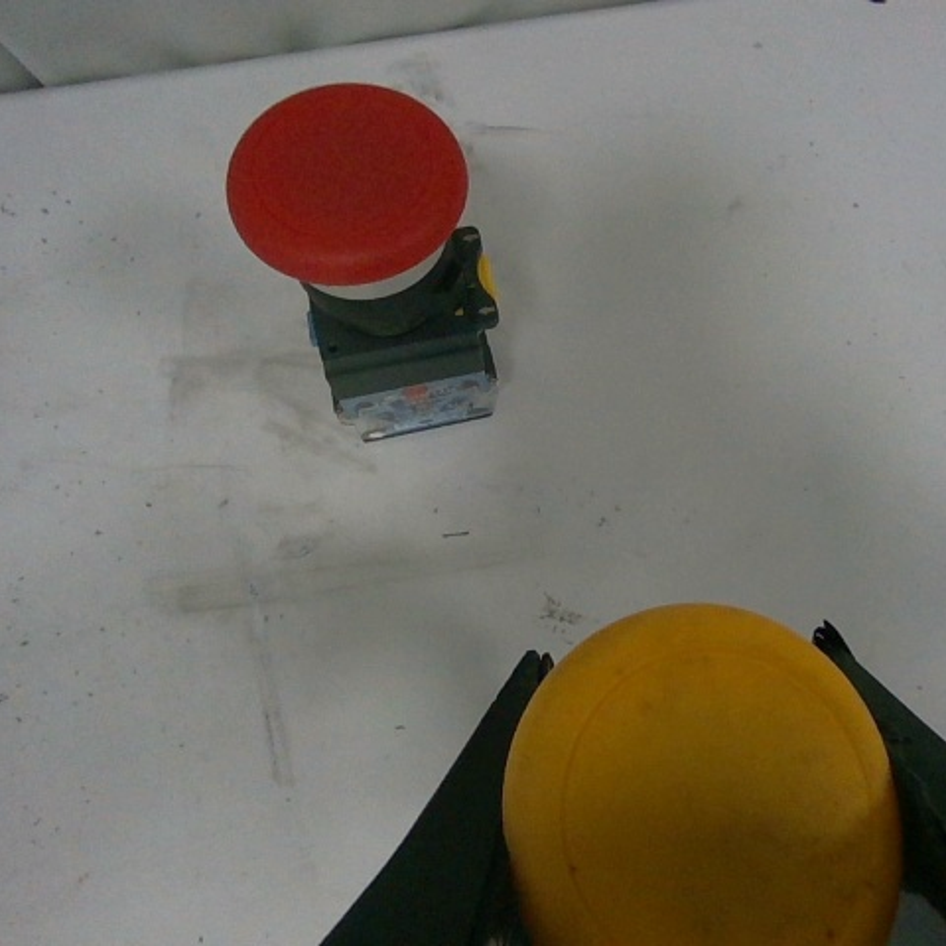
1. Does the width of the red-capped button at (349,178) exceed 2.2 centimetres? (Y/N)
Y
2. How far is the yellow cap at (698,789) to the red-capped button at (349,178)? Report lengths in centimeters.
10.8
3. I want to know how far the yellow cap at (698,789) is from the camera. Report lengths in centimeters.
6.8
